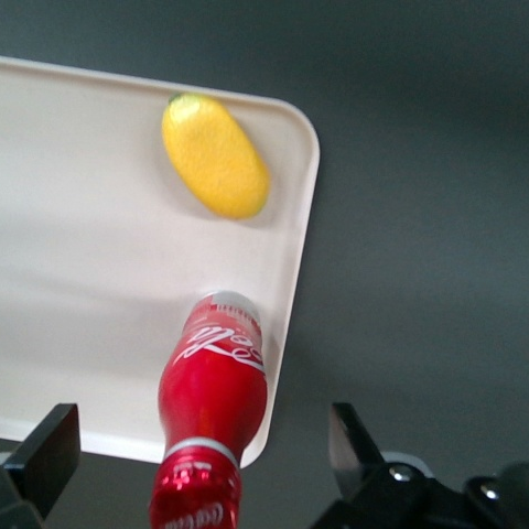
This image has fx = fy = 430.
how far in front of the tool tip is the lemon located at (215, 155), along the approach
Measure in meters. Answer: Around 0.100 m to go.
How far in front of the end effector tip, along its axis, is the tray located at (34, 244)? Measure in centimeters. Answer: About 15.0 cm along the axis.
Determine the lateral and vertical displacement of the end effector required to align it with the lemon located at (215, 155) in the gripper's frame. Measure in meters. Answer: Move 0.003 m right and 0.103 m up.
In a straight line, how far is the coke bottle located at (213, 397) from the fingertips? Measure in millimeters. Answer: I'd put it at 13 mm.
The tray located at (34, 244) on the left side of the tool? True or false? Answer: True
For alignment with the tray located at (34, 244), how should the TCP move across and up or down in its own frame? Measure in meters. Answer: Go 0.126 m left and 0.049 m up.
